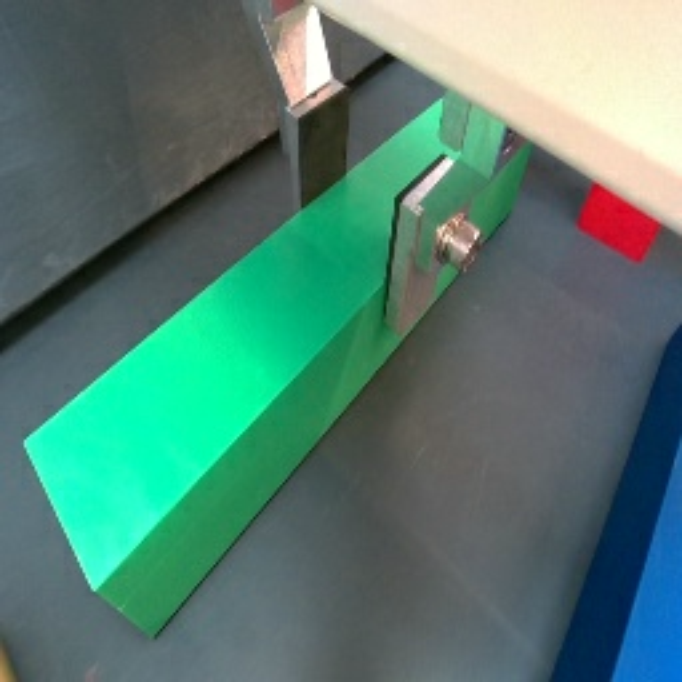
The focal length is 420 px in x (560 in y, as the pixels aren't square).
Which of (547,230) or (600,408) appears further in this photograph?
(547,230)

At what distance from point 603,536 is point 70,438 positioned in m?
0.149

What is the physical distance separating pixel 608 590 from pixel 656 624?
0.017 metres

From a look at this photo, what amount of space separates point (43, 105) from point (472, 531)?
20.2 cm

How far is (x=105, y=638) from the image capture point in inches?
4.53

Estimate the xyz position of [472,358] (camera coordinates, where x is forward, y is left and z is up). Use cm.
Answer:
(16.1, -5.4, -0.4)

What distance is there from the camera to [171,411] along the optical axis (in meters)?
0.102

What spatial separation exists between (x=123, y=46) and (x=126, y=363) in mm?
134

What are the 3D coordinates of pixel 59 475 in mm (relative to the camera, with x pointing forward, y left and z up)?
(94, 62, -22)

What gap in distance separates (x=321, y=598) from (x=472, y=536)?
4.8cm

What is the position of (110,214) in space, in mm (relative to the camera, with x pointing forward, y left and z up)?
(180, 96, 42)

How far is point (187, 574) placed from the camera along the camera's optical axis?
0.364 feet

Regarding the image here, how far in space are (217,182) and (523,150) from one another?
0.485 ft

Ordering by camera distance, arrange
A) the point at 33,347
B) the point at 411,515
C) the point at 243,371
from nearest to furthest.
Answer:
1. the point at 243,371
2. the point at 411,515
3. the point at 33,347

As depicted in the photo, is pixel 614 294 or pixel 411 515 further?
pixel 614 294

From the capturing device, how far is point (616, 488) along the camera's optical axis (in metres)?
0.135

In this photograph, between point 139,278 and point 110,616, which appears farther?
point 139,278

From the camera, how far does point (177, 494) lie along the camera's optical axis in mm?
93

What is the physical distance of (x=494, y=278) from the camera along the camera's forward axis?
183 mm

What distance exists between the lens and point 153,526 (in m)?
0.089

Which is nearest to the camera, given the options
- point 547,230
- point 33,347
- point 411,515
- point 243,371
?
point 243,371

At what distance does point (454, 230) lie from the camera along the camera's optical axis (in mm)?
110

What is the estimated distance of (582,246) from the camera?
19.2 cm
